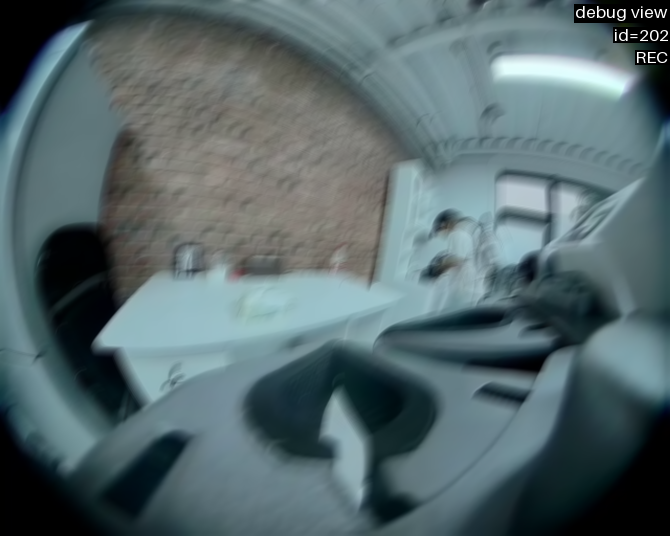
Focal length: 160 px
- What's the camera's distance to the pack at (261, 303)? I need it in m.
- The depth is 0.42 metres.
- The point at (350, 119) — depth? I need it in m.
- Maybe 1.05 metres.
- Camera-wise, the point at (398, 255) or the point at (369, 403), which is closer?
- It's the point at (369, 403).
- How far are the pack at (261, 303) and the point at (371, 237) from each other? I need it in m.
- I get 1.30 metres.
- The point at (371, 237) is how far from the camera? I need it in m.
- I'd estimate 1.53 metres.
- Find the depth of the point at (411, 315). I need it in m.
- It's about 1.38 metres away.
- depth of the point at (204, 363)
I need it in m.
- Approximately 0.32 metres.
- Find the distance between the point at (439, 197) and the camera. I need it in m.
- 1.91 metres.
